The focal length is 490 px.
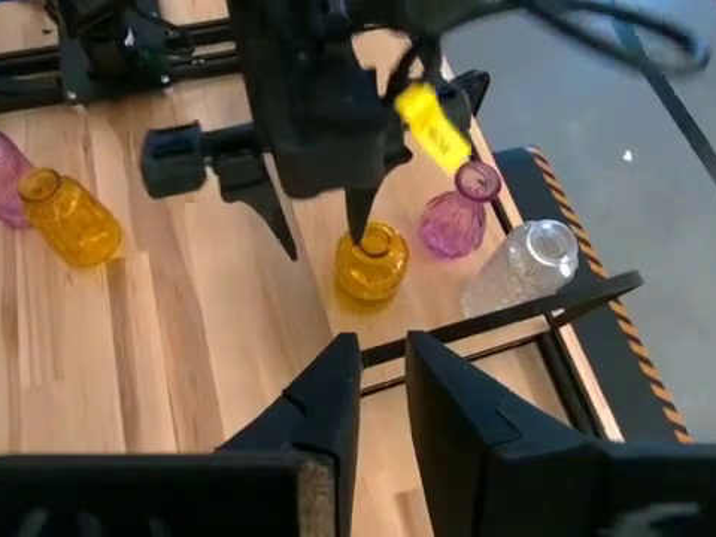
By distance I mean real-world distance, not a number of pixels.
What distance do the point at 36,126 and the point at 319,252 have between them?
1.251ft

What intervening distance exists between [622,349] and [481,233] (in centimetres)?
119.8

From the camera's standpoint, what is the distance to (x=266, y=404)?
0.452 meters

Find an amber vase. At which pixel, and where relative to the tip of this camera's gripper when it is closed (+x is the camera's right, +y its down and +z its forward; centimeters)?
(370, 261), offset (0.3, -2.4, 26.8)

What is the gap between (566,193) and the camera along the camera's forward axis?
5.326 ft

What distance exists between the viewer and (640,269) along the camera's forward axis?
5.021 ft

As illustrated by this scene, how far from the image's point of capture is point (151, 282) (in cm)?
48.7

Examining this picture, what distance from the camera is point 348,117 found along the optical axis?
218mm

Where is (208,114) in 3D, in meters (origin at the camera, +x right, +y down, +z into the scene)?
(-0.181, -0.186, 0.574)

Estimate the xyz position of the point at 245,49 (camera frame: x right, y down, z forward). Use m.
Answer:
(-0.054, -0.105, 0.230)

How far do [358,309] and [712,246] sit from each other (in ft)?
5.266

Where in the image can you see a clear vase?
(524, 269)

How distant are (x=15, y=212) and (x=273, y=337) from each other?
0.959 feet

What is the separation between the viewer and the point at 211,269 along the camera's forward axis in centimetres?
49.9

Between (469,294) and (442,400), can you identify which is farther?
(469,294)

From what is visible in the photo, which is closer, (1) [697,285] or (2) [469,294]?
(2) [469,294]

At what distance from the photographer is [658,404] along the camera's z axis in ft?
4.419

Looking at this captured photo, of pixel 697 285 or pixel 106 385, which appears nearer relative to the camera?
pixel 106 385

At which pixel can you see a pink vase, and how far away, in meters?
(451, 221), 0.422 meters

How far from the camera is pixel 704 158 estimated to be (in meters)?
1.724
